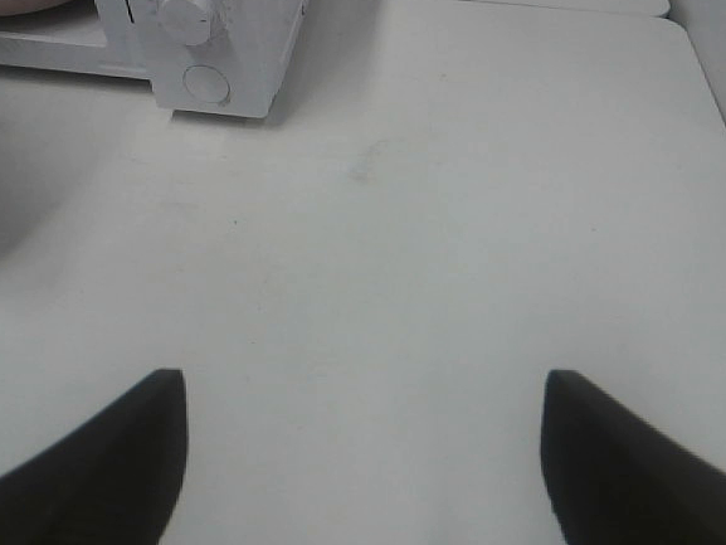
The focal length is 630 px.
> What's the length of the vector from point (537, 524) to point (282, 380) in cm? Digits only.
16.1
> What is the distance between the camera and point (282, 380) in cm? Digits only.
38.1
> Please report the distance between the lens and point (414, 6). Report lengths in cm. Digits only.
64.7
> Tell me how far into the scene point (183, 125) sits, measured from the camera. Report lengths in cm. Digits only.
52.4
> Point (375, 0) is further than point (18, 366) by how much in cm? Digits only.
26.8
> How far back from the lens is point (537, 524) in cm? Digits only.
33.4
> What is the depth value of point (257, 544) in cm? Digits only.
32.5
